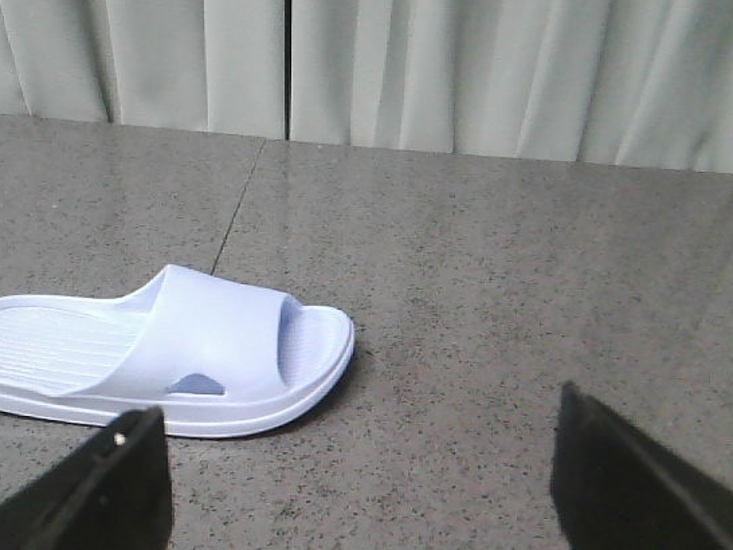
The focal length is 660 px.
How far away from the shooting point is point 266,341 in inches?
15.24

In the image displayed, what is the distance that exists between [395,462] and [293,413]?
6.3cm

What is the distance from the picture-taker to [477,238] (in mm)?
590

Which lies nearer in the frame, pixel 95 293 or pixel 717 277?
pixel 95 293

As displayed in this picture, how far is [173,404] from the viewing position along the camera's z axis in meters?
0.363

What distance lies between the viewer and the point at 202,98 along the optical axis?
73.3 centimetres

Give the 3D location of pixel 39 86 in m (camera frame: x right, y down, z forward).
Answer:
(-0.357, -0.206, 0.715)

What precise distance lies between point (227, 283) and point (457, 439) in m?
0.168

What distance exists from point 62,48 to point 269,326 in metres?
0.476

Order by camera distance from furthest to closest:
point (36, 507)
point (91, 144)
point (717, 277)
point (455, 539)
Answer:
point (91, 144)
point (717, 277)
point (455, 539)
point (36, 507)

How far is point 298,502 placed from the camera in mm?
343

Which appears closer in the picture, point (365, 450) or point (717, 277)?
point (365, 450)

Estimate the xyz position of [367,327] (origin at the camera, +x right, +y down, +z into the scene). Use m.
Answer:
(0.000, 0.038, 0.470)

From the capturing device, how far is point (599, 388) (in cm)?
43.6

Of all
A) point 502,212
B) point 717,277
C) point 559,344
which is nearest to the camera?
point 559,344

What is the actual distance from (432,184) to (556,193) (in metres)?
0.126

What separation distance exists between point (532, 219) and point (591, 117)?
0.179 m

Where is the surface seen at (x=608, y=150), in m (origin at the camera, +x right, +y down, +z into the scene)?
(0.271, -0.139, 0.754)

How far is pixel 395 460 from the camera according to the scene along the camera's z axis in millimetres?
371

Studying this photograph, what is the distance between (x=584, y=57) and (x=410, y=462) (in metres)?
0.494

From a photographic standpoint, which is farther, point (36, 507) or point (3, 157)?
point (3, 157)

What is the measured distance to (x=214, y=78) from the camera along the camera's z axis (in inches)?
27.95

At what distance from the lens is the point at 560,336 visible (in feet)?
1.576
